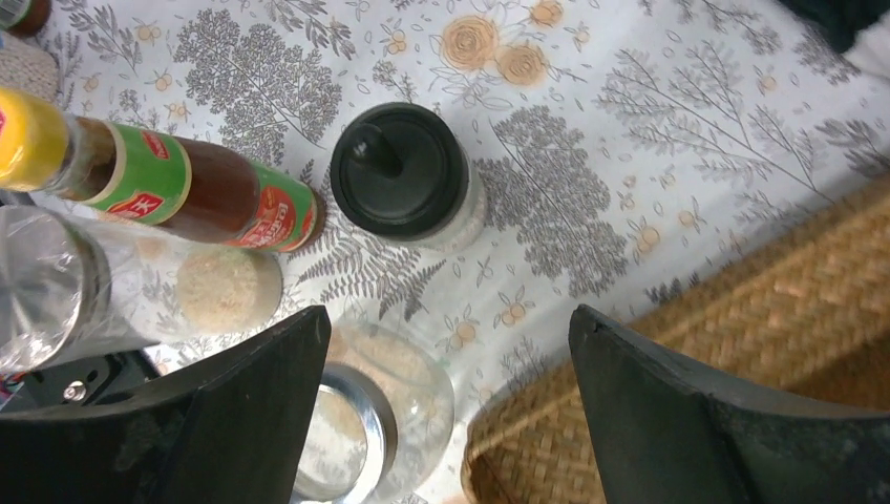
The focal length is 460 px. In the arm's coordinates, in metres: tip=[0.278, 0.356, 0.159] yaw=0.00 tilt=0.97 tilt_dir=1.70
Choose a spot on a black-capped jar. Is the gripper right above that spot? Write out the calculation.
Black-capped jar: pixel (398, 173)
Spot straight below the gripper: (492, 304)
Offset right in the image ≈ -0.028 m
Offset up in the image ≈ 0.058 m
Image right, in the arm's axes = (cos(yaw), sin(yaw)) = (cos(0.00), sin(0.00)) = (1.000, 0.000)
Image up, in the arm's axes = (-sin(yaw), cos(yaw)) = (0.000, 1.000)
Move = offset right * image right + offset up * image up = -0.028 * (1.000, 0.000) + 0.058 * (0.000, 1.000) = (-0.028, 0.058) m
New position = tip + move = (0.278, 0.356) + (-0.028, 0.058) = (0.250, 0.414) m
Length of the move = sqrt((-0.028)^2 + 0.058^2) = 0.064 m
Lined up (within 0.02 m)? 0.064 >= 0.02, so no
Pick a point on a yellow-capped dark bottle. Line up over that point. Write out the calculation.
Yellow-capped dark bottle: pixel (157, 184)
Spot straight below the gripper: (492, 304)
Offset right in the image ≈ -0.124 m
Offset up in the image ≈ 0.052 m
Image right, in the arm's axes = (cos(yaw), sin(yaw)) = (cos(0.00), sin(0.00)) = (1.000, 0.000)
Image up, in the arm's axes = (-sin(yaw), cos(yaw)) = (0.000, 1.000)
Move = offset right * image right + offset up * image up = -0.124 * (1.000, 0.000) + 0.052 * (0.000, 1.000) = (-0.124, 0.052) m
New position = tip + move = (0.278, 0.356) + (-0.124, 0.052) = (0.154, 0.408) m
Length of the move = sqrt((-0.124)^2 + 0.052^2) = 0.134 m
Already lined up (within 0.02 m)? 0.134 >= 0.02, so no
